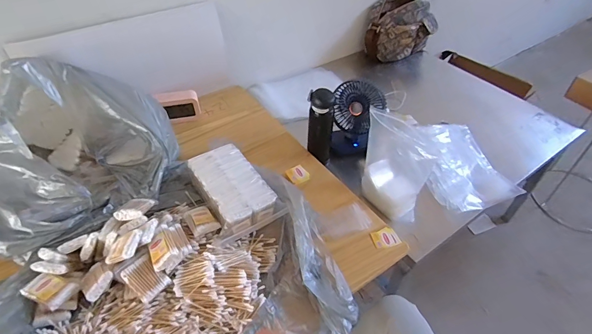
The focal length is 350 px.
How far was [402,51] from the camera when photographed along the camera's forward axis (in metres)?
1.425

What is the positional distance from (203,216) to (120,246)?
16.5cm

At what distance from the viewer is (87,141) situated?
818mm

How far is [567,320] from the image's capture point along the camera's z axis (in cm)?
120.2

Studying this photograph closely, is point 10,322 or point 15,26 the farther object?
point 15,26

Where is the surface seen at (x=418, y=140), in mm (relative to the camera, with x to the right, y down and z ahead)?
(248, -52, 700)

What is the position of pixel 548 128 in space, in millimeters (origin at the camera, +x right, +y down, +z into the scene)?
(838, -129, 1146)

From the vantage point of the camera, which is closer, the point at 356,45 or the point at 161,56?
the point at 161,56

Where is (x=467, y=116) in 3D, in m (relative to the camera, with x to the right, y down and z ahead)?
(0.721, -0.214, 1.462)

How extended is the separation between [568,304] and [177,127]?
57.42 inches

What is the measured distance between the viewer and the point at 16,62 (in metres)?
0.715

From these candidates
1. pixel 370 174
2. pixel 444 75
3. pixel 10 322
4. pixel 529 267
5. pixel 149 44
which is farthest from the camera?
pixel 444 75

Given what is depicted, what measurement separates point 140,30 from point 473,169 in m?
1.001

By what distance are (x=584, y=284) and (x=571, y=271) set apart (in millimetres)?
53

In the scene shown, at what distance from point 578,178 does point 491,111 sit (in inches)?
28.64

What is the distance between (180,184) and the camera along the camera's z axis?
81.4 centimetres

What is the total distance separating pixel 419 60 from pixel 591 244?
0.978m

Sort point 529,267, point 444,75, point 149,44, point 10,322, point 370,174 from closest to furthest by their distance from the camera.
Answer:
1. point 10,322
2. point 370,174
3. point 149,44
4. point 529,267
5. point 444,75

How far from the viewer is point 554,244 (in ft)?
4.350

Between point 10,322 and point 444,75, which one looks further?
point 444,75

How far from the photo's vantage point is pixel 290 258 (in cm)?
69.3

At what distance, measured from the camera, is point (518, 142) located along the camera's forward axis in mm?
1287

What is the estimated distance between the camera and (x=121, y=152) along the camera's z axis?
0.823 m
